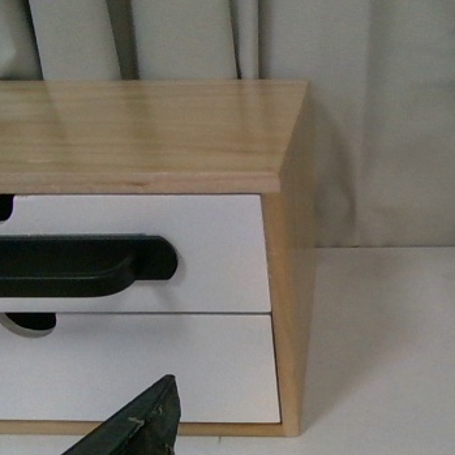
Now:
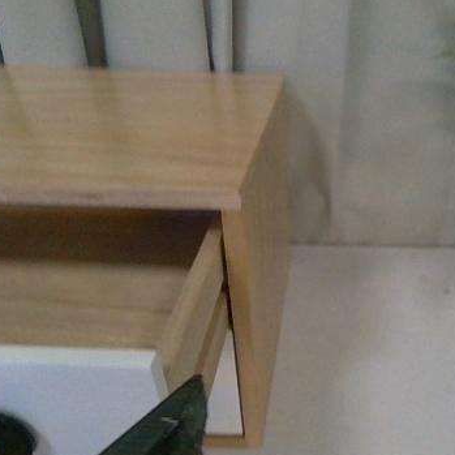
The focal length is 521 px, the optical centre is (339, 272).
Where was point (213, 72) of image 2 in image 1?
[240, 79]
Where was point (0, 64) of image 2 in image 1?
[40, 80]
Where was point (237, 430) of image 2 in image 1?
[275, 418]
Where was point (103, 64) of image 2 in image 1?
[136, 77]
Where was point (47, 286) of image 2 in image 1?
hidden
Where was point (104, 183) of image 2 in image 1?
[149, 171]
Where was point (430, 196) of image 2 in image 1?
[453, 195]
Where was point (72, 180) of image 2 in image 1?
[118, 170]
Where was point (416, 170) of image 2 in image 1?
[438, 169]
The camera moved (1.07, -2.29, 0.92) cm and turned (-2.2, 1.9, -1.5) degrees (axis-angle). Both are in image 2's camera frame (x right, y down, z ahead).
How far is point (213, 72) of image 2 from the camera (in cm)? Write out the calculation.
Same point in image 1: (240, 79)
Lens distortion: small
Corrected for the turn = (240, 79) rotated by (2.2, -1.9, 1.5) degrees = (226, 52)
Disparity in y = 52 - 72 = -20 px
Pixels from centre = 52 - 272 = -220 px
Depth = (focal length * move down - pixels from centre * move ahead) / disparity = (521 * (-2.29) - (-220) * 0.92) / (-20) = (-1193.09 - (-202.4)) / (-20) = -990.69 / (-20) = 49.5 cm
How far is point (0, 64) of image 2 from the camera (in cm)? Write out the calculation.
Same point in image 1: (40, 80)
Lens distortion: too large to triangulate
Depth ≈ 49.7 cm
